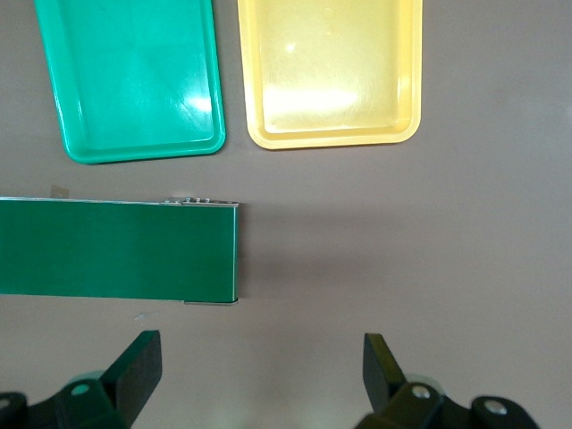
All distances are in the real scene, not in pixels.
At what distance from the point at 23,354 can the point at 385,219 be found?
68.8 cm

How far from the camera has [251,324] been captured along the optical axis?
2.005 feet

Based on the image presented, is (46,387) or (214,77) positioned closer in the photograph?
(214,77)

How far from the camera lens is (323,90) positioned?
0.539 meters

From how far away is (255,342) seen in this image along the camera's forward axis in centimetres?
61.8

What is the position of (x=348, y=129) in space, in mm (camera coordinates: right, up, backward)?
(95, 138, -550)

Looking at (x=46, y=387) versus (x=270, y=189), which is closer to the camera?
(x=270, y=189)

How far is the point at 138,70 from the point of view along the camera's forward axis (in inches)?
20.96

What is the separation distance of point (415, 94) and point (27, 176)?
63.5cm

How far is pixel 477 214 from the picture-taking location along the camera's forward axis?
0.575 m

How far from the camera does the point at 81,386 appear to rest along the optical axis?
0.352 feet

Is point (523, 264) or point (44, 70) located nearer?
point (44, 70)

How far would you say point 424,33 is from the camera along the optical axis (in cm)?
52.2

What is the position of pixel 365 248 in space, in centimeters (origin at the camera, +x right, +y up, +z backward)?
(13.1, -5.4, -58.5)

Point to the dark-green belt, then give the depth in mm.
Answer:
[116,249], 515 mm

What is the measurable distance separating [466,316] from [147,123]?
0.635 metres

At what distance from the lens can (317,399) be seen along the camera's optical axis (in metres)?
0.639

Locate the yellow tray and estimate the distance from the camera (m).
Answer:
(331, 71), 0.533 m

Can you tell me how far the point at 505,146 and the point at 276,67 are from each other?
387 millimetres
